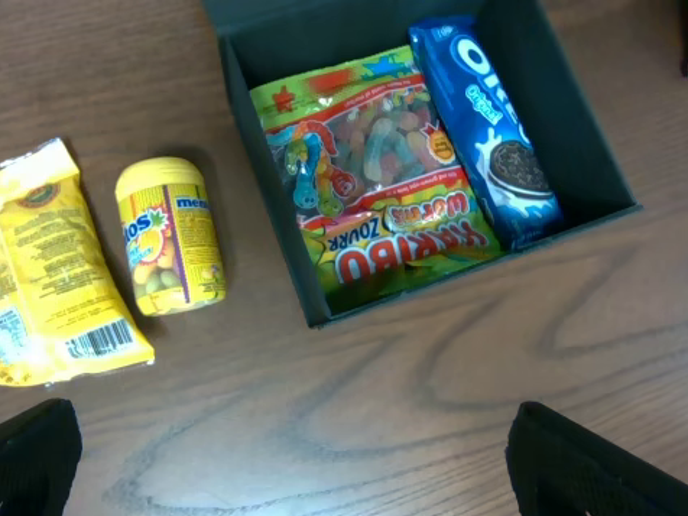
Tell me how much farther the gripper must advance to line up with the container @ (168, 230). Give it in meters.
~0.185 m.
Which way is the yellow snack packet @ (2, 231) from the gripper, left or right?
Left.
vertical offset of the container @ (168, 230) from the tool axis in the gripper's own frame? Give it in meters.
0.034 m down.
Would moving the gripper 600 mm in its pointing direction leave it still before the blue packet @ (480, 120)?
No.
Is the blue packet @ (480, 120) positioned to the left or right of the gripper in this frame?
Right.
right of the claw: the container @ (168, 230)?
No.
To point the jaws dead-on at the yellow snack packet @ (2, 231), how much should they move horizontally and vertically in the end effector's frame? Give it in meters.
0.183 m left / 0.042 m down.
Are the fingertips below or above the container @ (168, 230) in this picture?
Below.
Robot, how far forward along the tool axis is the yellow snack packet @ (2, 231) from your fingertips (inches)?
~8.0 in.
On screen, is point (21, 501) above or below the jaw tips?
Below.
